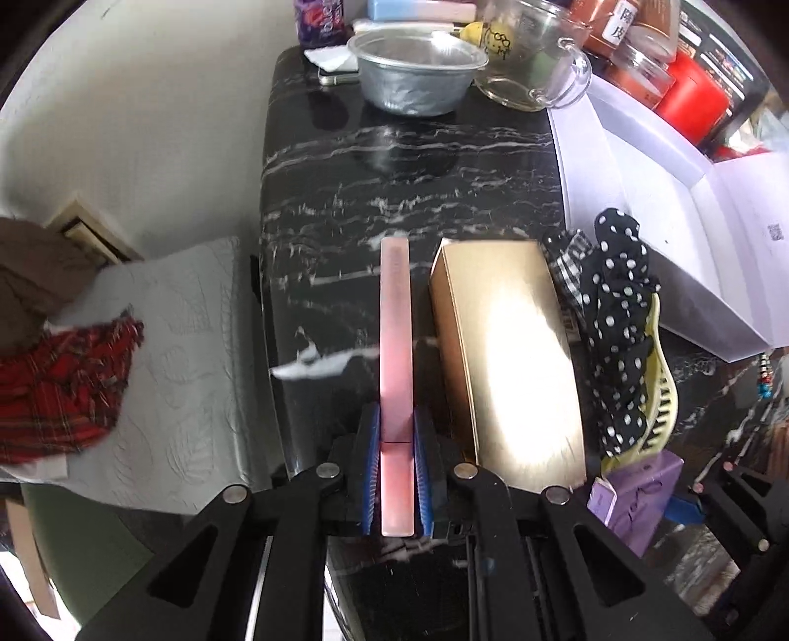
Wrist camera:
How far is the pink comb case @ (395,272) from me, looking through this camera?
Around 0.14 m.
